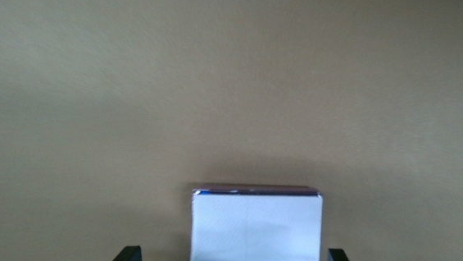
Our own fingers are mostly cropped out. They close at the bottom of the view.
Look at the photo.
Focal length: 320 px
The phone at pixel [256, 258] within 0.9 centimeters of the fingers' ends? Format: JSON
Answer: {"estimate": false}
